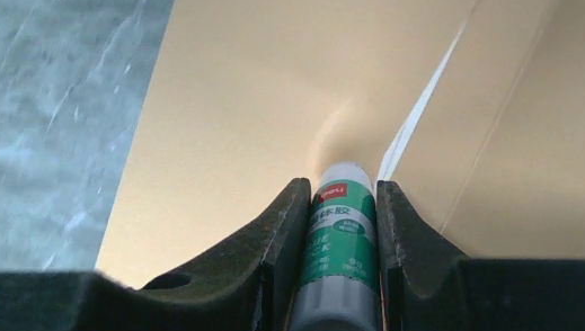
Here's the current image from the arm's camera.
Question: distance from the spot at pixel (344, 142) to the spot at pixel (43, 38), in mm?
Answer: Roughly 109 millimeters.

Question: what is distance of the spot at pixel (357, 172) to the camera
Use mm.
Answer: 154 millimeters from the camera.

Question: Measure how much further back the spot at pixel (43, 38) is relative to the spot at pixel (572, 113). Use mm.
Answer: The spot at pixel (43, 38) is 35 millimeters farther back.

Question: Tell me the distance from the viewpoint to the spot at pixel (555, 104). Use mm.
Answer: About 142 millimeters from the camera.

